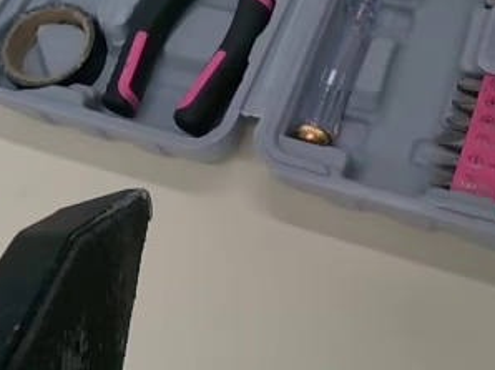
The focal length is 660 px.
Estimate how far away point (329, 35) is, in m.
0.244
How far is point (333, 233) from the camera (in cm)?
22.1
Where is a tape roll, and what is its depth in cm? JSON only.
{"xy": [22, 37], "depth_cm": 26.5}
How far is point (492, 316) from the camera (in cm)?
20.4
